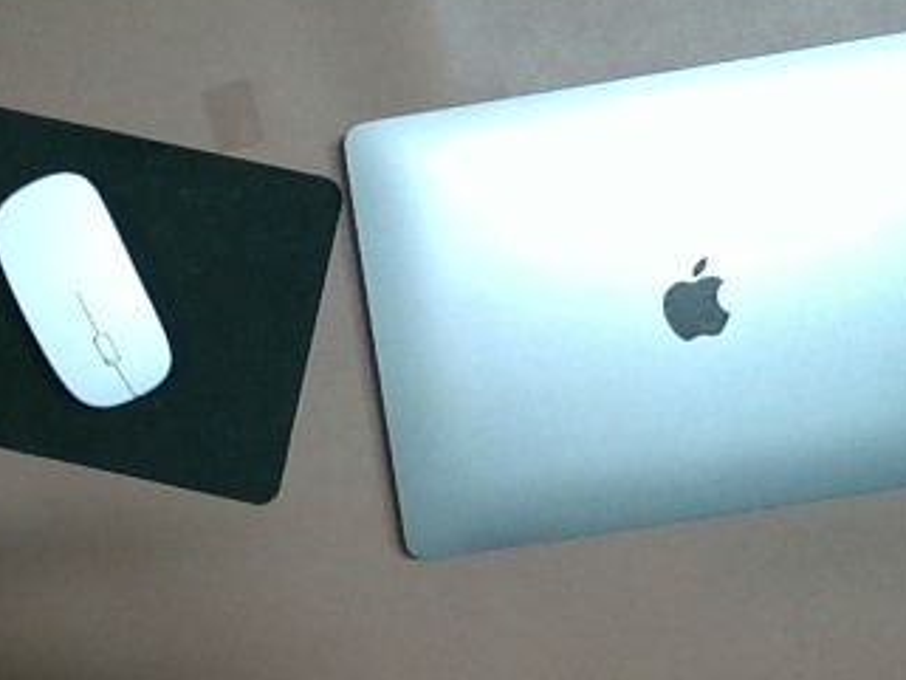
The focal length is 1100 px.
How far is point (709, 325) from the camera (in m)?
0.516
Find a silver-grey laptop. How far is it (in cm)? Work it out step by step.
Pixel: (707, 289)
Endpoints: (667, 75), (736, 510)
Size in the image = √((736 − 667)² + (510 − 75)²) = 440 px
Actual size ≈ 20.8 cm
Depth = focal length × actual size ÷ size in the image = 1100 × 20.8 ÷ 440 = 52.0 cm
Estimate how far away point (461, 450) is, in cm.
53.0
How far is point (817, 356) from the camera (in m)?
0.517
